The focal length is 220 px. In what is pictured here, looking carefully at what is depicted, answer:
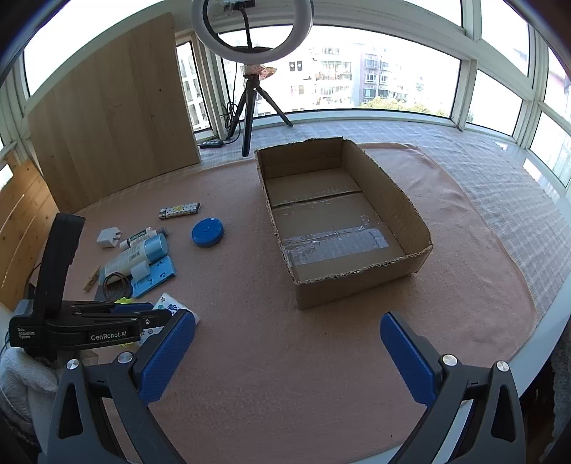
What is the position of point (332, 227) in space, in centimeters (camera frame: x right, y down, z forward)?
(6.4, -2.9, 30.4)

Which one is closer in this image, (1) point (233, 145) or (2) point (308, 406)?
(2) point (308, 406)

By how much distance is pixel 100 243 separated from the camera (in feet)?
1.047

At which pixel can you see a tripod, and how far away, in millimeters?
[250,107], 414 millimeters

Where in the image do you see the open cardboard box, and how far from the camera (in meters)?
[393,200], 0.274 meters

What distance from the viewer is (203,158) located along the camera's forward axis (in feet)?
1.589

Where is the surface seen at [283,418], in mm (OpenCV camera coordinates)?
(-3, 167, 168)

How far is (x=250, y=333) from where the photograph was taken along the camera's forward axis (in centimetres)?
22.8

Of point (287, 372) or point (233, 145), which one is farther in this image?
point (233, 145)

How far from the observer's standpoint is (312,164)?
0.381 meters

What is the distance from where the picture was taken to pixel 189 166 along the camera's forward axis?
0.468 metres

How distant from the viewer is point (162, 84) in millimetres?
323

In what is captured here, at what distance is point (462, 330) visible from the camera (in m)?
0.195

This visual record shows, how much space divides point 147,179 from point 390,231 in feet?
1.818

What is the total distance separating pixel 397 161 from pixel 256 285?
0.392 meters

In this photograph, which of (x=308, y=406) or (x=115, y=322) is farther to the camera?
(x=308, y=406)

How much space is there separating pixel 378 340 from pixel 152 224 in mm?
401

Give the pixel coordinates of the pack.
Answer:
(170,307)

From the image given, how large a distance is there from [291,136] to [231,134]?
16.3cm

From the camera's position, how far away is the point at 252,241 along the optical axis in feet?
1.005
